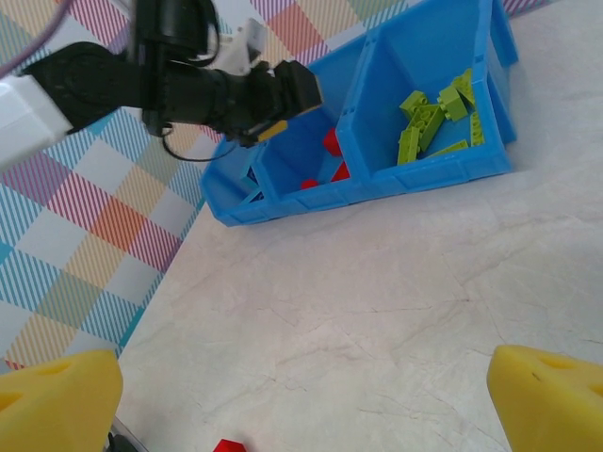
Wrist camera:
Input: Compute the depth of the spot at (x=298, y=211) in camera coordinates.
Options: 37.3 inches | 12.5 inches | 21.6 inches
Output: 21.6 inches
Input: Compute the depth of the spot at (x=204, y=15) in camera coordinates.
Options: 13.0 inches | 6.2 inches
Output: 13.0 inches
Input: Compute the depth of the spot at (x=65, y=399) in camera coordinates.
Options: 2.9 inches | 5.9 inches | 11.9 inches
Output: 2.9 inches
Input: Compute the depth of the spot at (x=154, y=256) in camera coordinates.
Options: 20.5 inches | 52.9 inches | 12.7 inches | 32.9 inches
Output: 32.9 inches
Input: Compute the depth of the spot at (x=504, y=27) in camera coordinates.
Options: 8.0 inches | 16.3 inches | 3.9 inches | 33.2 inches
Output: 16.3 inches
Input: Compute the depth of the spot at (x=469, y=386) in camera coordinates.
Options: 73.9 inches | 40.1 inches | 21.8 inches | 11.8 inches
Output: 11.8 inches
